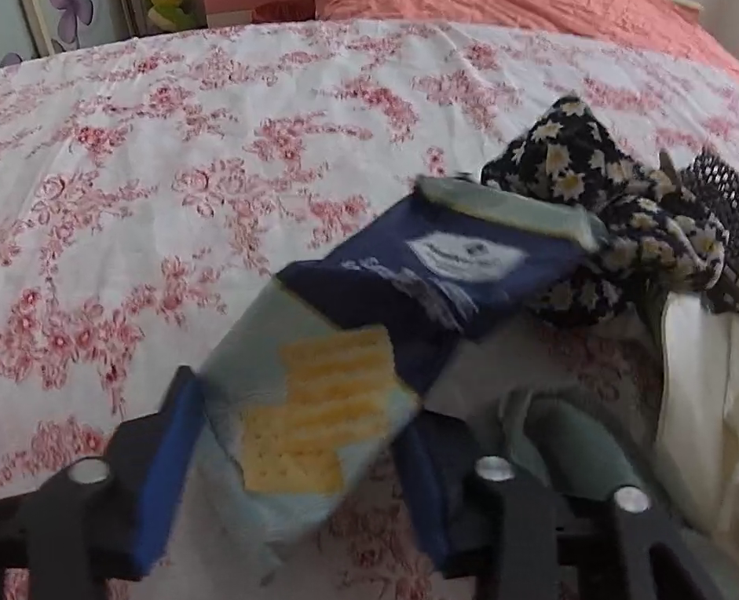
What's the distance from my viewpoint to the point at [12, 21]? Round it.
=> Approx. 93 cm
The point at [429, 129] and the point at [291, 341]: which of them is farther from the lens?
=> The point at [429, 129]
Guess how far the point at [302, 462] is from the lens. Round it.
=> Approx. 10 cm
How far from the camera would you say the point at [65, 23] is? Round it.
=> Approx. 120 cm
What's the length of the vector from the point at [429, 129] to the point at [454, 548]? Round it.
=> Approx. 21 cm
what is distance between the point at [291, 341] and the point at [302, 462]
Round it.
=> Approx. 3 cm
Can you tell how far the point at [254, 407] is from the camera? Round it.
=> Approx. 10 cm
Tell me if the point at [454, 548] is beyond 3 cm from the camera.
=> Yes
